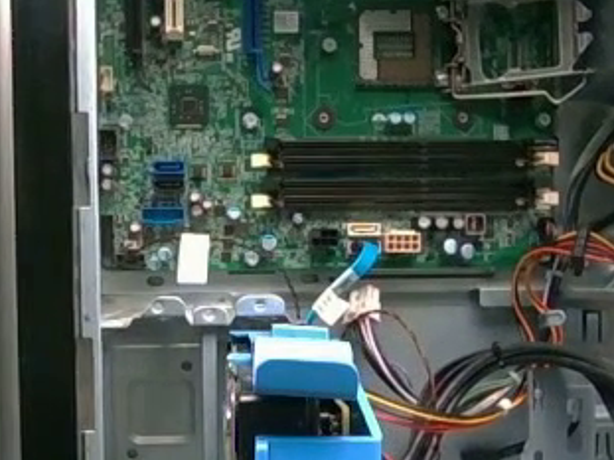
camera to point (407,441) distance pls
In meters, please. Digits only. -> 0.427
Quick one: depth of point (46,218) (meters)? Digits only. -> 0.252
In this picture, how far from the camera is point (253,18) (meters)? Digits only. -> 0.423
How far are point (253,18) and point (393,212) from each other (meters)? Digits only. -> 0.126
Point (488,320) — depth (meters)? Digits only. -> 0.444
